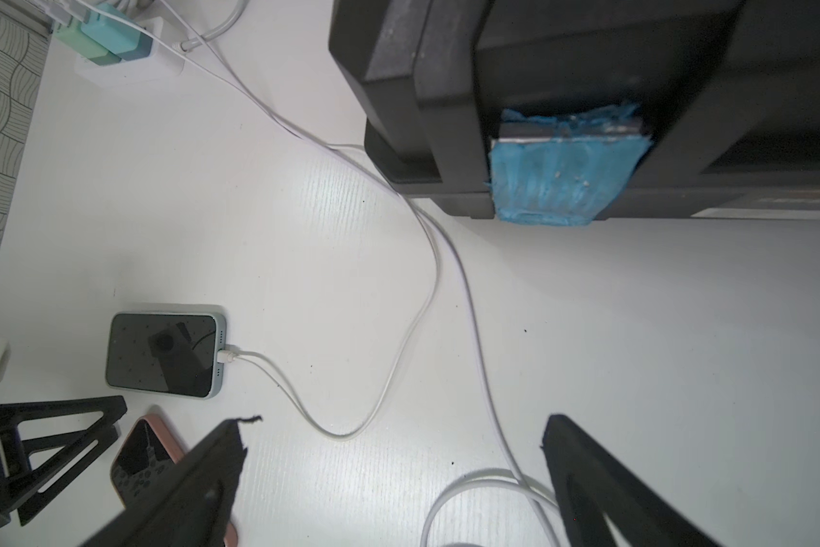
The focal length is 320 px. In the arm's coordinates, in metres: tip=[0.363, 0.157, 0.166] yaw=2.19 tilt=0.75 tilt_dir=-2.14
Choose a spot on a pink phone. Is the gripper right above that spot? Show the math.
Pink phone: pixel (150, 453)
Going straight down, the gripper lands at: (460, 376)
Offset right in the picture ≈ -0.297 m
Offset up in the picture ≈ -0.079 m
Picture right, in the arm's axes = (cos(yaw), sin(yaw)) = (cos(2.19), sin(2.19)) = (-0.580, 0.814)
Picture up, in the arm's axes = (-sin(yaw), cos(yaw)) = (-0.814, -0.580)
Move = offset right × picture right + offset up × picture up = -0.297 × (-0.580, 0.814) + (-0.079) × (-0.814, -0.580) = (0.237, -0.196) m
Target = tip + move = (0.363, 0.157) + (0.237, -0.196) = (0.600, -0.039) m
Length of the move = √(0.237² + (-0.196)²) = 0.308 m
Lined up (within 0.02 m)? 0.308 ≥ 0.02, so no
